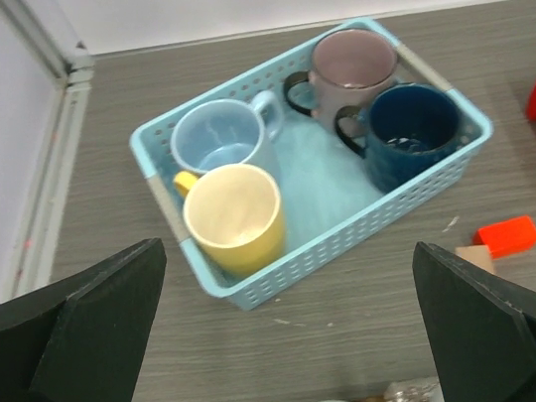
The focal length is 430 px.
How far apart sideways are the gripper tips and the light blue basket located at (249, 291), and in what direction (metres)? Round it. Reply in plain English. 0.03 m to the left or so.
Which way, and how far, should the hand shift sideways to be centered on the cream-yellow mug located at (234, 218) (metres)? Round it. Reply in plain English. About 0.05 m to the left, I think.
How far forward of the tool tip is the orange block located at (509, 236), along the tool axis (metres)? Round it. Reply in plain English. Estimated 0.15 m.
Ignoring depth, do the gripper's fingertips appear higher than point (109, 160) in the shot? No.
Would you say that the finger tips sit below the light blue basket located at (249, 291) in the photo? No.
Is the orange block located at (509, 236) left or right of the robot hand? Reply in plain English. The orange block located at (509, 236)? right.
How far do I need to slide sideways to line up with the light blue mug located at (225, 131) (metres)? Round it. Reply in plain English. Should be 0.07 m to the left.
